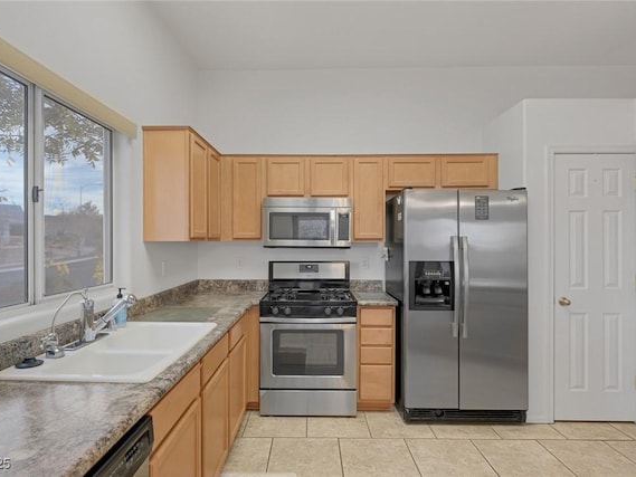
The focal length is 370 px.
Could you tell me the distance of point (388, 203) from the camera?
3.60m

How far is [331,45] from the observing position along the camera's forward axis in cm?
331

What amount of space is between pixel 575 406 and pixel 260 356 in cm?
256

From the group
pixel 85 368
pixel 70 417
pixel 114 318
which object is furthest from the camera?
pixel 114 318

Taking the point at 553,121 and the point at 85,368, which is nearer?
the point at 85,368

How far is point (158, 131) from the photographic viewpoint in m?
2.56

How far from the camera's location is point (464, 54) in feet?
11.6

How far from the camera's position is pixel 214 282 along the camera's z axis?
379cm

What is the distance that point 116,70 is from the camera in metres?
2.18

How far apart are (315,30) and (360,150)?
1.21 m

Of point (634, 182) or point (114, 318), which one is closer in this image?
point (114, 318)

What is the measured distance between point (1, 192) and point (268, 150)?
2568 mm

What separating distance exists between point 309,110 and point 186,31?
1.33 m

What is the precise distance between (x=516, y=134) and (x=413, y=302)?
1668 millimetres

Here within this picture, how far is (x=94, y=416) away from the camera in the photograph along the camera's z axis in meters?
1.02

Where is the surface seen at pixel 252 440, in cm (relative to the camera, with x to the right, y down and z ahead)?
(-48, 147, 267)

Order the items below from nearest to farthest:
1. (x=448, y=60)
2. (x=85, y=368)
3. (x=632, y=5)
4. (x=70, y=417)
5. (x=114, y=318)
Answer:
(x=70, y=417) < (x=85, y=368) < (x=114, y=318) < (x=632, y=5) < (x=448, y=60)

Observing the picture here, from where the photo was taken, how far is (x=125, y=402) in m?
1.11

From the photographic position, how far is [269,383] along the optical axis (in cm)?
305

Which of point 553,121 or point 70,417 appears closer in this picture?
point 70,417

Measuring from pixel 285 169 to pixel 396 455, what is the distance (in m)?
2.48

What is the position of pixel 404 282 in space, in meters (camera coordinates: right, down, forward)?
(0.69, 0.35, 3.00)

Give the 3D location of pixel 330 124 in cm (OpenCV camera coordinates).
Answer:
(12, -118, 384)
